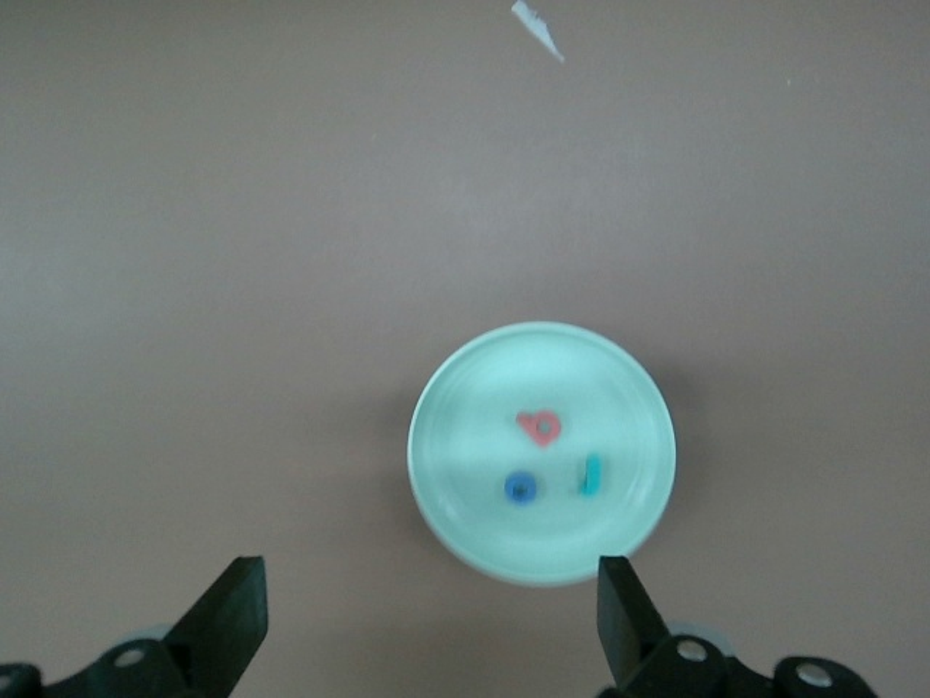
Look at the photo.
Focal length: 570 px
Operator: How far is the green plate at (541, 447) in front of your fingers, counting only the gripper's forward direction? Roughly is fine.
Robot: Approx. 270 mm
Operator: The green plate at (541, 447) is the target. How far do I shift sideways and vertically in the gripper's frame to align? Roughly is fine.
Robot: 65 mm right and 32 mm down
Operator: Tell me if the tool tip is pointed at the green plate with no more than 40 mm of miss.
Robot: No
